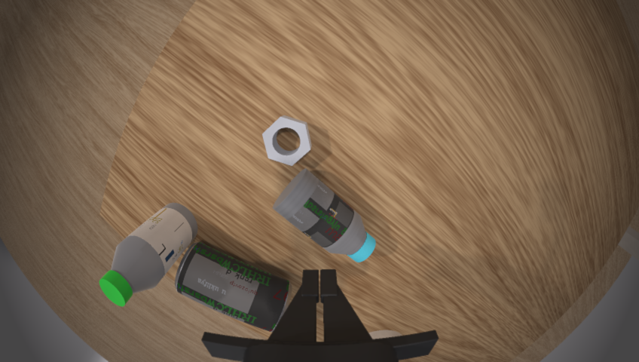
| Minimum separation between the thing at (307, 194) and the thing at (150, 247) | 10.6 cm |
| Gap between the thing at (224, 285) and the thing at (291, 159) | 12.2 cm |
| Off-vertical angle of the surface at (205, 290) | 69° |
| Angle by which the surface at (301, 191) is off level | 32° |
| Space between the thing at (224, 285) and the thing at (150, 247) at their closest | 0.5 cm |
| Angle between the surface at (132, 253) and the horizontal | 62° |
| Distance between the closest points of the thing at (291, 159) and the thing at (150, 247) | 12.3 cm |
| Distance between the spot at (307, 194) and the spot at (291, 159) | 3.6 cm |
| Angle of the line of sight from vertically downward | 19° |
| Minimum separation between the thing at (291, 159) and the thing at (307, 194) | 1.0 cm |
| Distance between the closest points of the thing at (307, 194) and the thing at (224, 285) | 6.4 cm |
